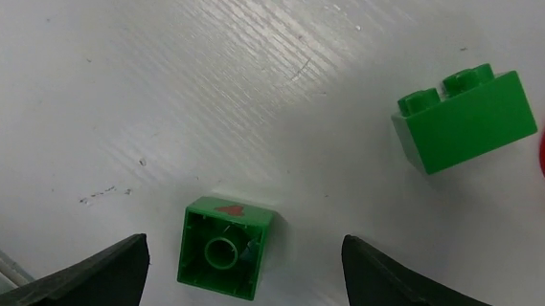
For the fingertips to be even with the small green brick at pixel <483, 113>, the arm must advance 0.5 centimetres.
To line up with the small green brick at pixel <483, 113>, the gripper must shift right.
